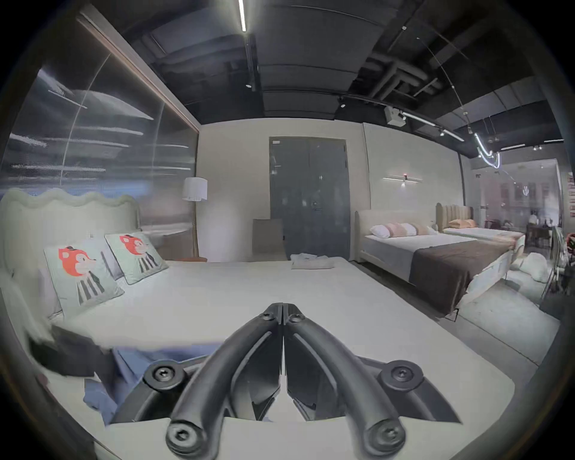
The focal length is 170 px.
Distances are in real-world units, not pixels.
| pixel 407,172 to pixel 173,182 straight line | 436.9 cm |
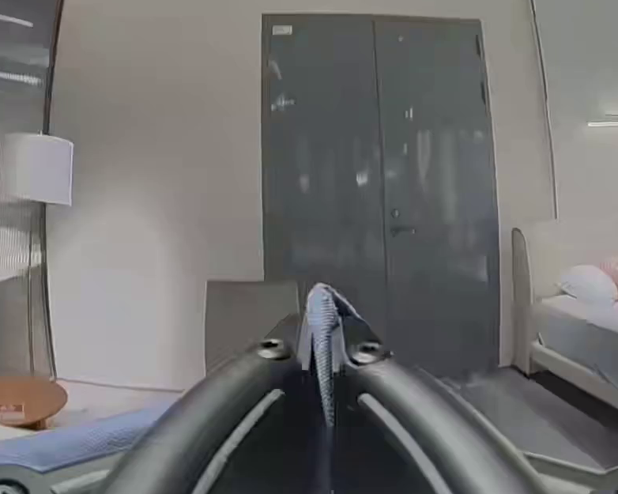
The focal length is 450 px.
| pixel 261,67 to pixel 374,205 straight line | 107.3 cm |
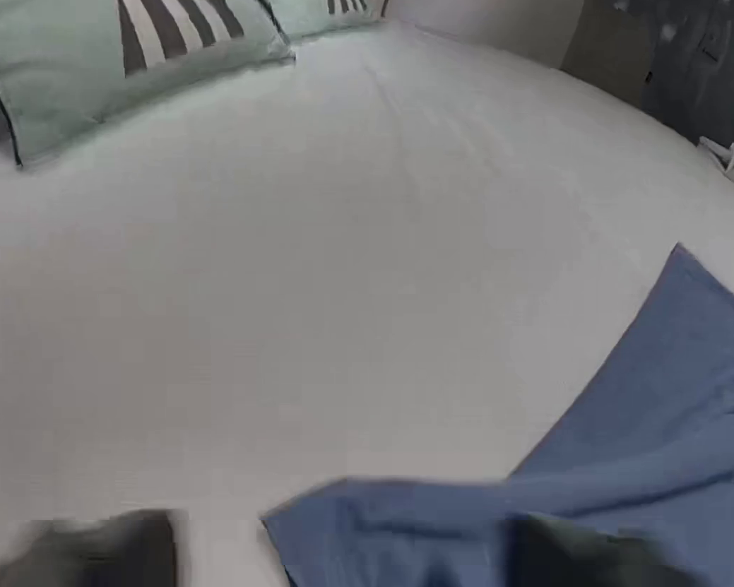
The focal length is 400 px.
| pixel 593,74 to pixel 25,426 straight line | 202.5 cm |
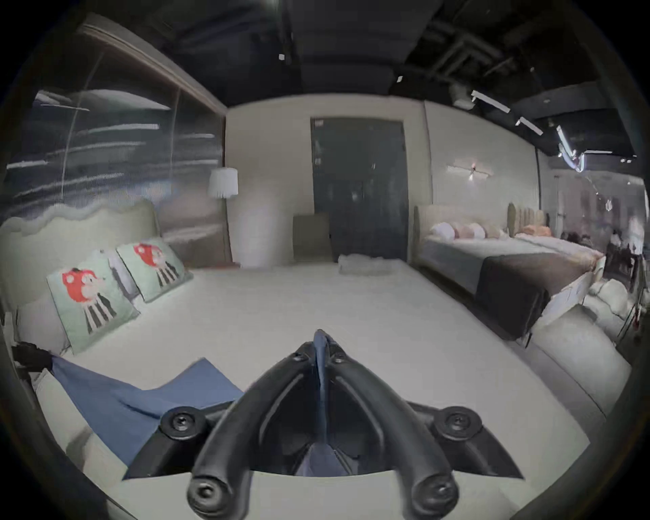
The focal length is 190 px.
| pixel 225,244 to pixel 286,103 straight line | 239.3 cm |
